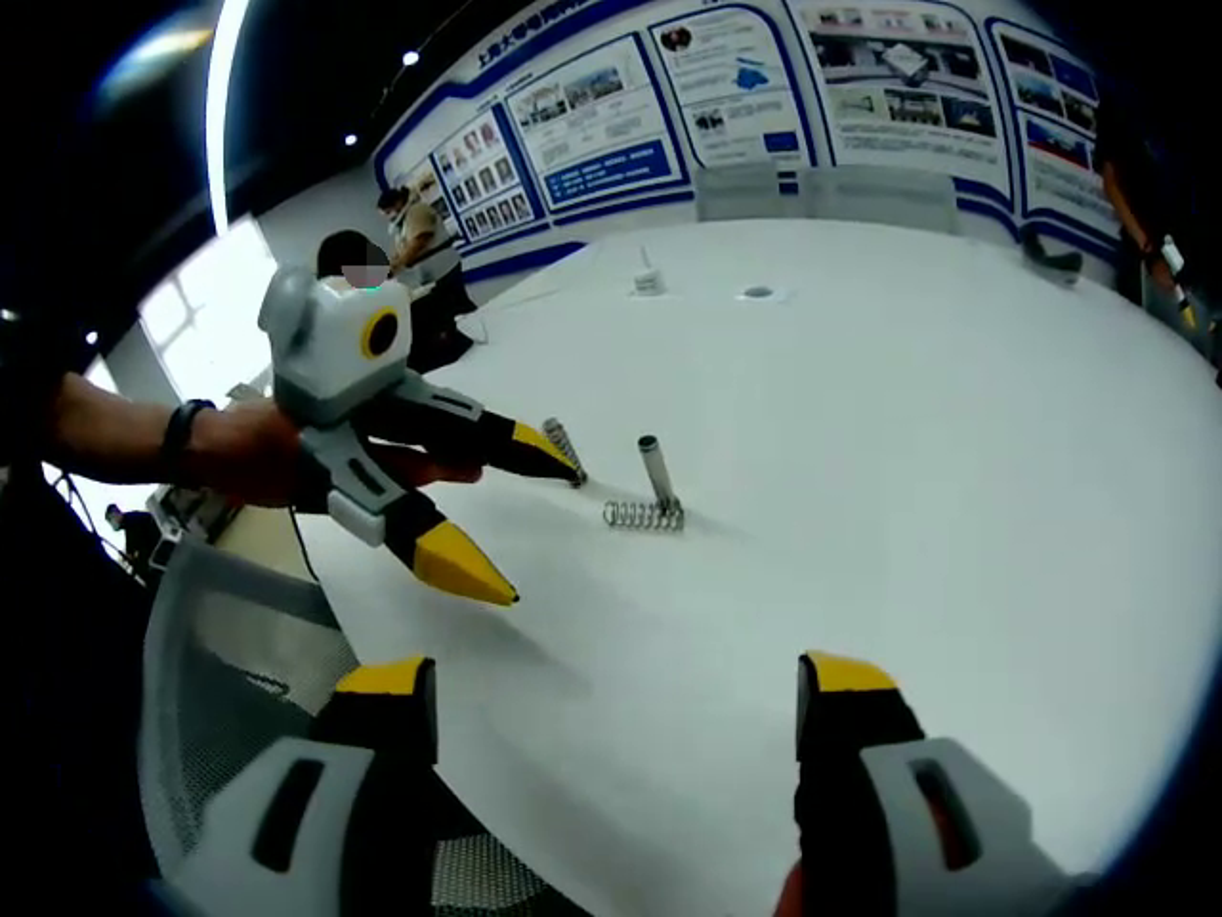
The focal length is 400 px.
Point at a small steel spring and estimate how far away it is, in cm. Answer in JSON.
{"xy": [652, 516], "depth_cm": 25.9}
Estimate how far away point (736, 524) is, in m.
0.237
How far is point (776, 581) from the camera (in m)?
0.201
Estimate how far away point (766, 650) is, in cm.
17.5
